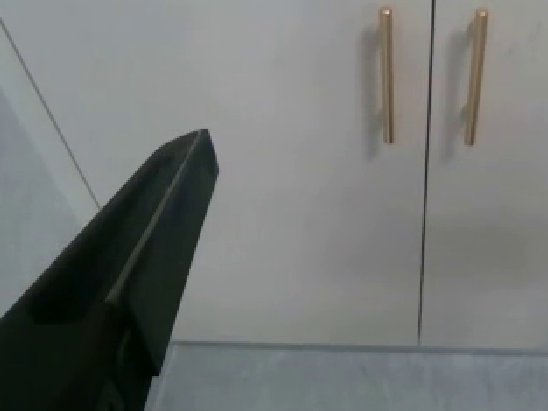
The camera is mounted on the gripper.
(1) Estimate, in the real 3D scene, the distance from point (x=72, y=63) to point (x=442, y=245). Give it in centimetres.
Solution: 44.2 centimetres.
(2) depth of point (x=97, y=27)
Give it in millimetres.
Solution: 526 millimetres.
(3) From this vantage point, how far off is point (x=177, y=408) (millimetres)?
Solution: 1006 millimetres.
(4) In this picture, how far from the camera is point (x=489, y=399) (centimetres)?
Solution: 90.9 centimetres.
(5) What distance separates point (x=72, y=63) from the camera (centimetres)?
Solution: 56.6 centimetres.
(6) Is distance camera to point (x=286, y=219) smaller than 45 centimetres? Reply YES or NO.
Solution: NO.
